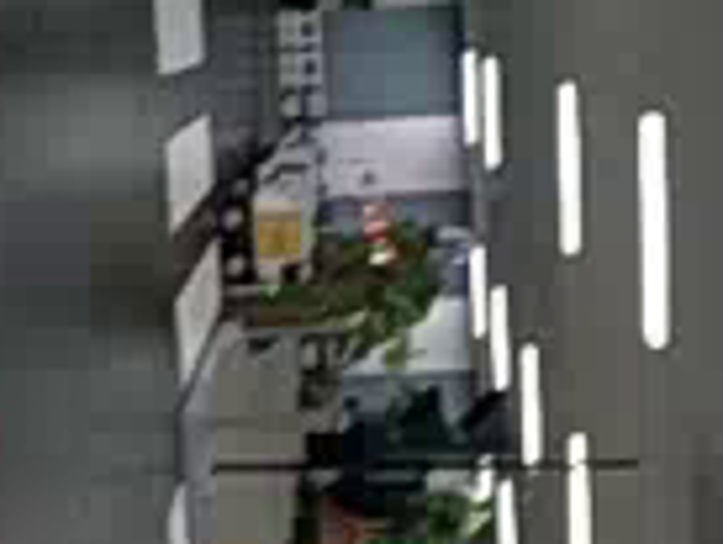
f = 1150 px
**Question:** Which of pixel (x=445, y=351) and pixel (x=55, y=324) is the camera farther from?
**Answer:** Pixel (x=445, y=351)

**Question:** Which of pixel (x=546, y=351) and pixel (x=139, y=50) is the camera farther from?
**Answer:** Pixel (x=546, y=351)

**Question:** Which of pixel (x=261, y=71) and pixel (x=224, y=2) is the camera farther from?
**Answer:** Pixel (x=261, y=71)

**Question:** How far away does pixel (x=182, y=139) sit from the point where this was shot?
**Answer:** 7.26 m

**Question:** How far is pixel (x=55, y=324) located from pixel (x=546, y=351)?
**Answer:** 6.63 m

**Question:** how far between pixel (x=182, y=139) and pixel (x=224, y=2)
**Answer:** 3.07 m

